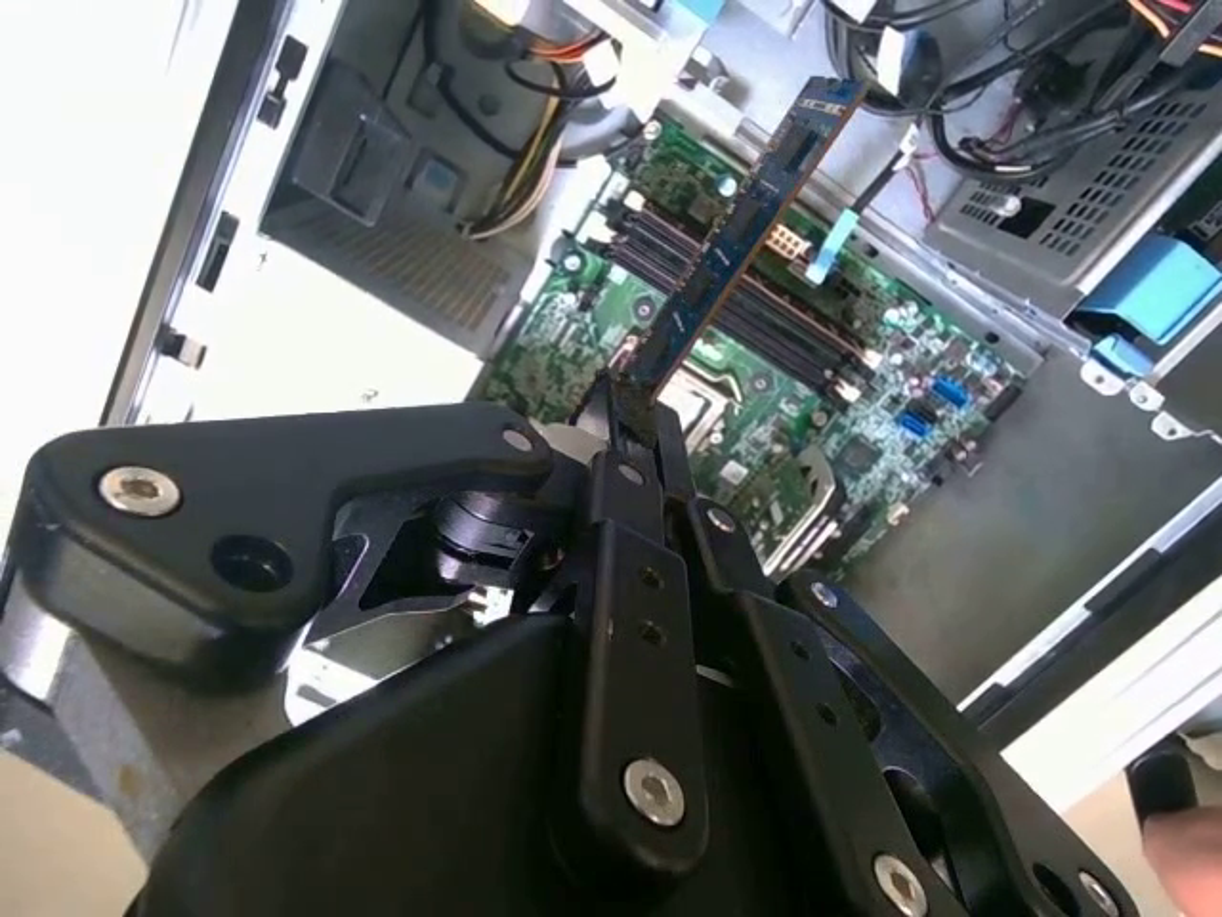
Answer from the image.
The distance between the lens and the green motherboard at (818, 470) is 37.8cm.
